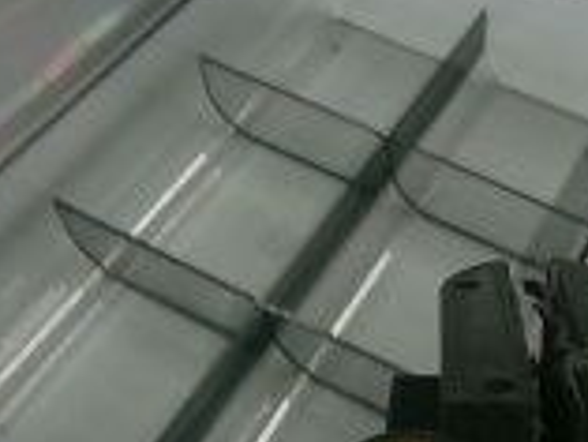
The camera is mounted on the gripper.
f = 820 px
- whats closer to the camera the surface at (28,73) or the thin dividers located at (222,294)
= thin dividers located at (222,294)
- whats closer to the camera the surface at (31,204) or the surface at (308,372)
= surface at (308,372)
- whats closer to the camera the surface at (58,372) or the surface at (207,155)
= surface at (58,372)
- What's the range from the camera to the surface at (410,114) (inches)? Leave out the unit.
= 9.1
